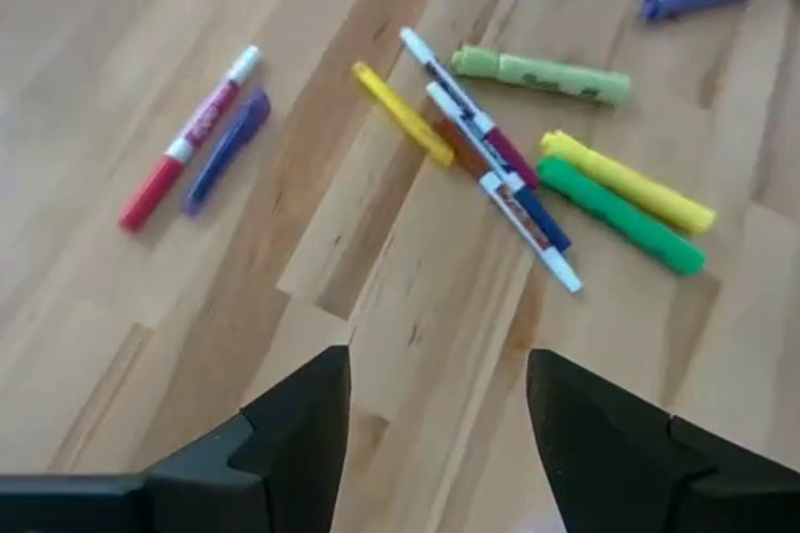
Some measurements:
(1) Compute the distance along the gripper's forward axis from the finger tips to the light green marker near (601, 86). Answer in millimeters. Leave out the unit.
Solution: 277
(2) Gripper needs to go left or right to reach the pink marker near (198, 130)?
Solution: left
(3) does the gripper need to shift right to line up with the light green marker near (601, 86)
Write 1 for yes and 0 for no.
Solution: 1
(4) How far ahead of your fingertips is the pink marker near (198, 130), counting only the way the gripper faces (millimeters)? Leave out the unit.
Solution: 207
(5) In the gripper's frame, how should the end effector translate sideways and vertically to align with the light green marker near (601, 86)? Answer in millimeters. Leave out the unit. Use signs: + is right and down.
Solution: [124, -63]
